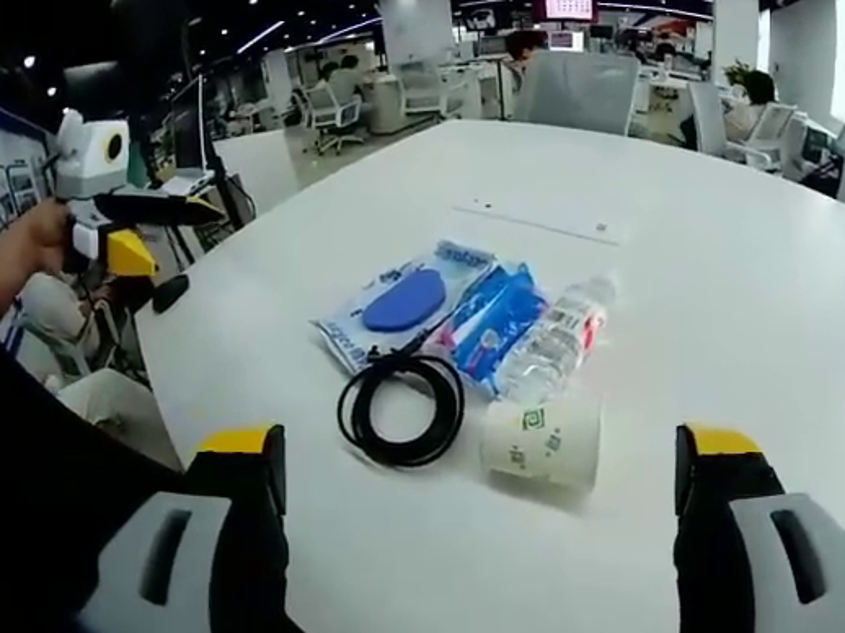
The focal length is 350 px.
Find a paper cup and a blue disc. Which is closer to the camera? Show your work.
Paper cup: pixel (547, 441), depth ≈ 21.8 cm
Blue disc: pixel (416, 297), depth ≈ 41.7 cm
Depths: 21.8 < 41.7
Answer: paper cup
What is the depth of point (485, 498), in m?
0.234
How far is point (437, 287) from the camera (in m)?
0.424
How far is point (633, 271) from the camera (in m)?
0.431
